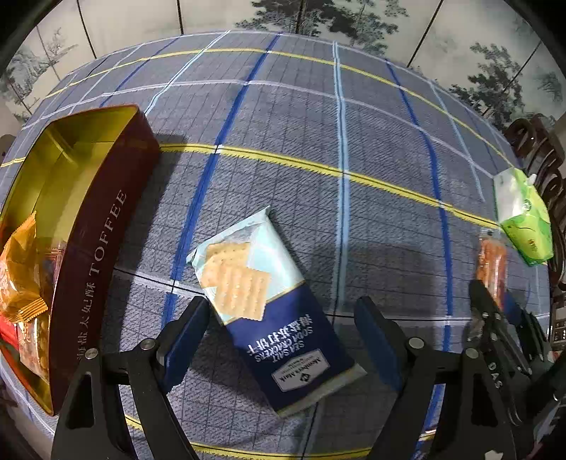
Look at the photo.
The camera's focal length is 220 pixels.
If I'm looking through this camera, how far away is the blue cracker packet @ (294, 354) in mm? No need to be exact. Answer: 104 millimetres
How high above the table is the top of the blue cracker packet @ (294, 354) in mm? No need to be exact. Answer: 17 millimetres
